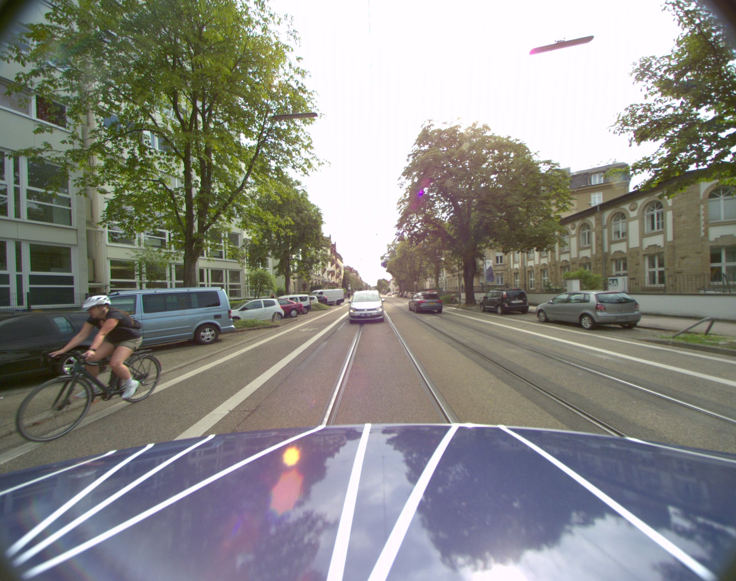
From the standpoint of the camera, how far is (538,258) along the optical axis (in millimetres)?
29587

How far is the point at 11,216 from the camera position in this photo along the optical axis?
10.9 meters

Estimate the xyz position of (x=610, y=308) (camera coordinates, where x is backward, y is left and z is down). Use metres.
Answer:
(-9.04, -8.47, 0.64)

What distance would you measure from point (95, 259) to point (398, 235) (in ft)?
75.6

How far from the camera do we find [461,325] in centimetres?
1207

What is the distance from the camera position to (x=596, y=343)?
7778mm

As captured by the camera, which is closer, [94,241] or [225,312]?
[225,312]

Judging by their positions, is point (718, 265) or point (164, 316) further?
point (718, 265)

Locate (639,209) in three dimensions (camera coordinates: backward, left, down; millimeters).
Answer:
(-18306, -19074, -5651)

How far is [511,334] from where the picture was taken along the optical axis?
943cm

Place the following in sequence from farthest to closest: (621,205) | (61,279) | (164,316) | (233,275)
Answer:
(233,275)
(621,205)
(61,279)
(164,316)

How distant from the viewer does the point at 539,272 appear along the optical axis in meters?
29.5

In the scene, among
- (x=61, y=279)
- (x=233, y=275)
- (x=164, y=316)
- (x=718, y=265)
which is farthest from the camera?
(x=233, y=275)

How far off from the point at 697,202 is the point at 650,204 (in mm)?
2598

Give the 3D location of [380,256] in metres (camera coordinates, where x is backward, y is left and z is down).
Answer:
(-71.23, -3.46, -9.20)

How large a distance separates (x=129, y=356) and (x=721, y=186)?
13.7m

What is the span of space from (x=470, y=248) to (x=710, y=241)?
13.2 meters

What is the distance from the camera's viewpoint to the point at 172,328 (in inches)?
320

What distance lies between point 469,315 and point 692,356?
10.5 m

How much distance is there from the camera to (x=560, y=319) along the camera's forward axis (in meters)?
10.9

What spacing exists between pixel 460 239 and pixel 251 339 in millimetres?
18858

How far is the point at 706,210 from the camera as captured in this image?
1517cm

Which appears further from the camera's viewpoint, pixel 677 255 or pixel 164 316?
pixel 677 255
